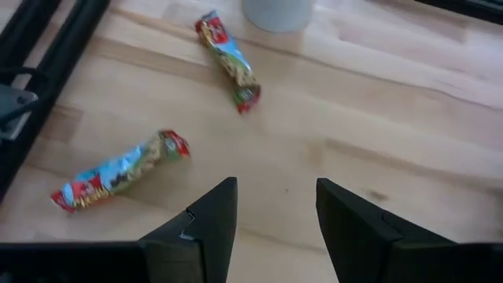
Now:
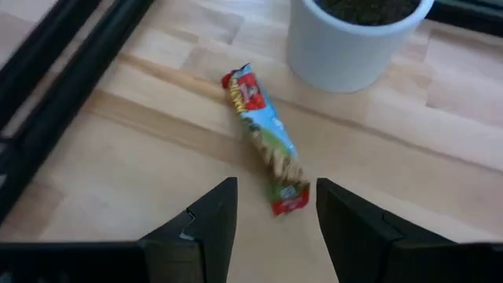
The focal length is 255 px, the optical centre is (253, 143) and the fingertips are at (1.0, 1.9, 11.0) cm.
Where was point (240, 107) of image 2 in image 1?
[211, 41]
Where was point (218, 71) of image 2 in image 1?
[191, 19]
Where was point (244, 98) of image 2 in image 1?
[213, 36]
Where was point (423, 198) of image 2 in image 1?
[337, 99]
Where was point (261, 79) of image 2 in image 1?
[224, 23]
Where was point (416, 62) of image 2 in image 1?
[331, 9]
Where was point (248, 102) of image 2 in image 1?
[216, 38]
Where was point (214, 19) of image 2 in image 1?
out of view
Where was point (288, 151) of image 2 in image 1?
[245, 68]
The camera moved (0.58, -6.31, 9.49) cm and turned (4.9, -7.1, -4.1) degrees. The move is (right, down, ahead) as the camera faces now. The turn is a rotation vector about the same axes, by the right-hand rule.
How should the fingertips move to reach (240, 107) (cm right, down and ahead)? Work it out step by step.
Match in image 1: (211, 41)
Lens distortion: small
With the camera's turn undone = (211, 41) rotated by (-4.9, 7.1, 4.1) degrees = (250, 65)
Parallax in y = 65 − 107 = -42 px
Pixels from centre = 65 − 143 = -78 px
Depth = (focal length × move down − pixels from centre × move ahead) ÷ parallax = (255 × (-6.31) − (-78) × 9.49) ÷ (-42) = (-1609.05 − (-740.22)) ÷ (-42) = -868.83 ÷ (-42) = 20.7 cm
Right of the camera = (x − centre x) × depth ÷ focal length = (240 − 253) × 20.7 ÷ 255 = -1.1 cm
Down from the camera = (y − centre y) × depth ÷ focal length = (107 − 143) × 20.7 ÷ 255 = -2.9 cm
From the fingertips = (right, down, depth) − fingertips = (-1.1, -2.9, 20.7) − (1.0, 1.9, 11.0) = (-2.1, -4.8, 9.7) cm
Would the fingertips close on that exact spot? no
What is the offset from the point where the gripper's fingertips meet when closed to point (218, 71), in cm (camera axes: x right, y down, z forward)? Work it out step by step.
Match in image 1: (191, 19)
Lens distortion: small
With the camera's turn undone = (191, 19) rotated by (-4.9, 7.1, 4.1) degrees = (233, 44)
Parallax in y = 44 − 71 = -27 px
Pixels from centre = 44 − 143 = -99 px
Depth = (focal length × move down − pixels from centre × move ahead) ÷ parallax = (255 × (-6.31) − (-99) × 9.49) ÷ (-27) = (-1609.05 − (-939.51)) ÷ (-27) = -669.54 ÷ (-27) = 24.8 cm
Right of the camera = (x − centre x) × depth ÷ focal length = (218 − 253) × 24.8 ÷ 255 = -3.4 cm
Down from the camera = (y − centre y) × depth ÷ focal length = (71 − 143) × 24.8 ÷ 255 = -7.0 cm
From the fingertips = (right, down, depth) − fingertips = (-3.4, -7.0, 24.8) − (1.0, 1.9, 11.0) = (-4.4, -8.9, 13.8) cm
Would the fingertips close on that exact spot? no
